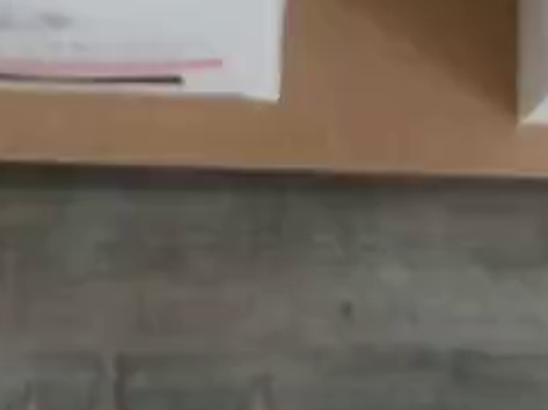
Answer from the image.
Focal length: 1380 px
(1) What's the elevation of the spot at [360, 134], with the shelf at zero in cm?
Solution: Around 0.0 cm.
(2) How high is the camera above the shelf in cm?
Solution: Around 39.9 cm.
